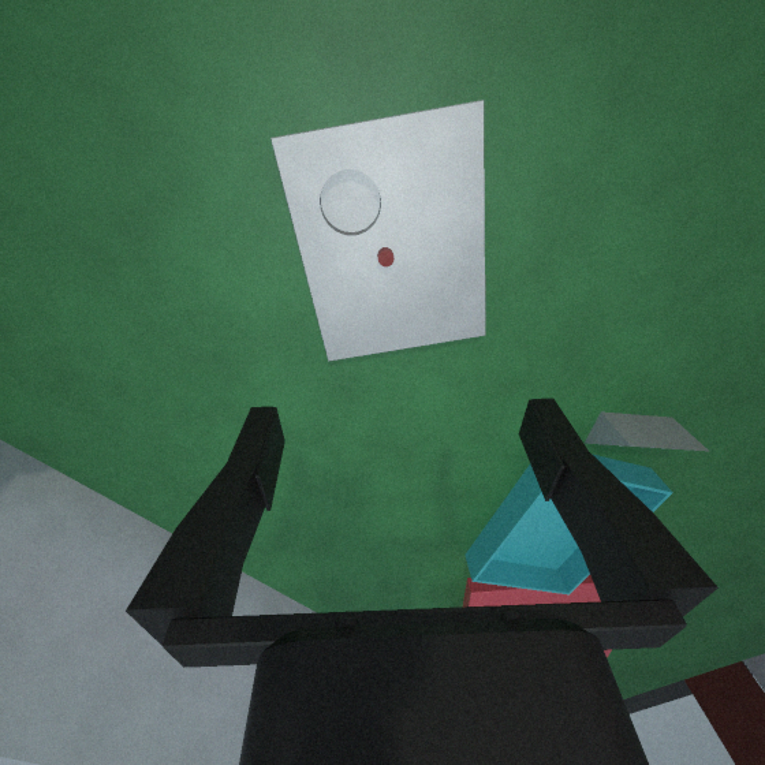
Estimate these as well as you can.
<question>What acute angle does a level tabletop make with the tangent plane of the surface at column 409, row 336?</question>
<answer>0 deg</answer>
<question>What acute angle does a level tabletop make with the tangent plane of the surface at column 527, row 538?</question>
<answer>0 deg</answer>
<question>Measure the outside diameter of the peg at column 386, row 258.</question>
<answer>1 cm</answer>
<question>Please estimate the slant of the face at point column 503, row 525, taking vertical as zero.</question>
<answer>0 deg</answer>
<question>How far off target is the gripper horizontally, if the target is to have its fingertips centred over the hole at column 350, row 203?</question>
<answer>6 cm</answer>
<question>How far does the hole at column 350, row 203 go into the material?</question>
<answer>1 cm</answer>
